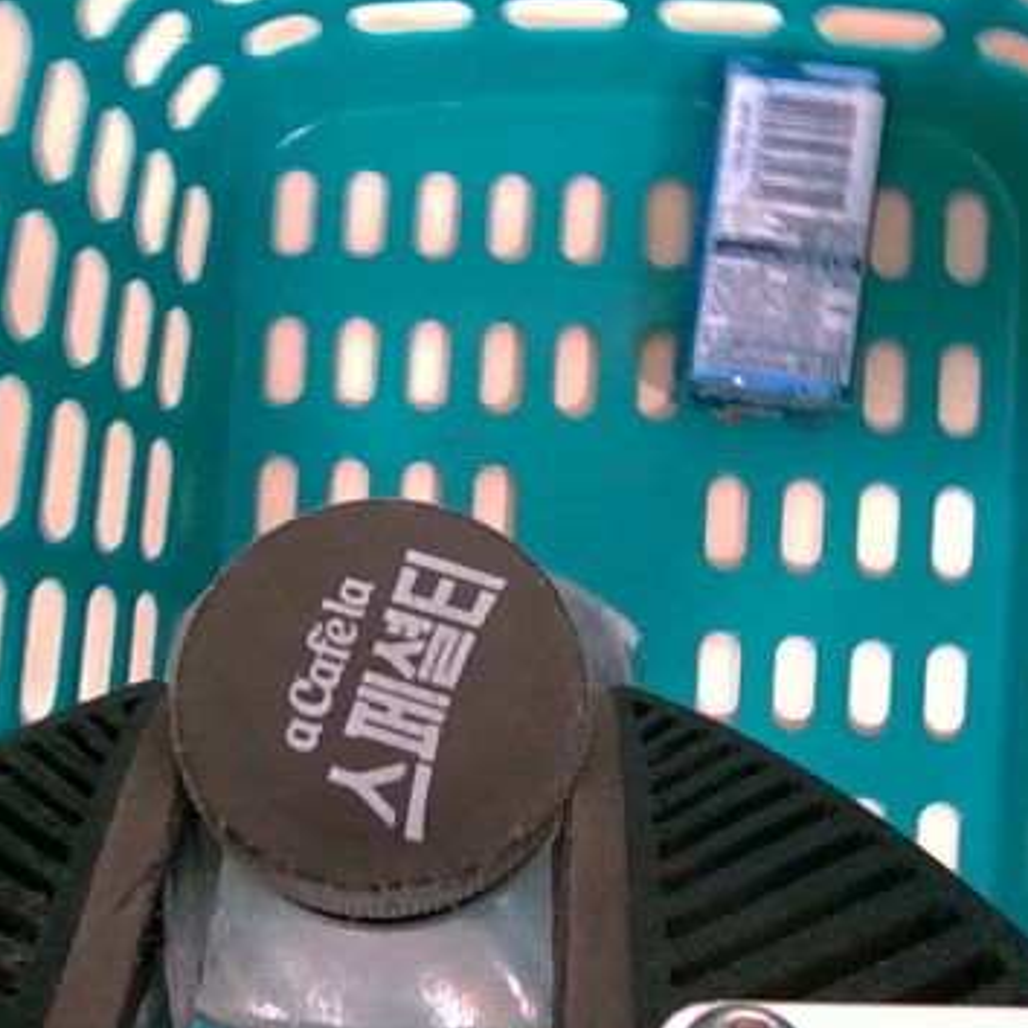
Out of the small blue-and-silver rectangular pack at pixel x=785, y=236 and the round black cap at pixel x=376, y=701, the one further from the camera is the small blue-and-silver rectangular pack.
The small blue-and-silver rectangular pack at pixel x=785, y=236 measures 3.6 cm across.
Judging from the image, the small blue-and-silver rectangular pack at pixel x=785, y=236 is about 7.7 cm long.
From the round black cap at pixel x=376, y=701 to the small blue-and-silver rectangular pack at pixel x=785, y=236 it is 18.8 cm.
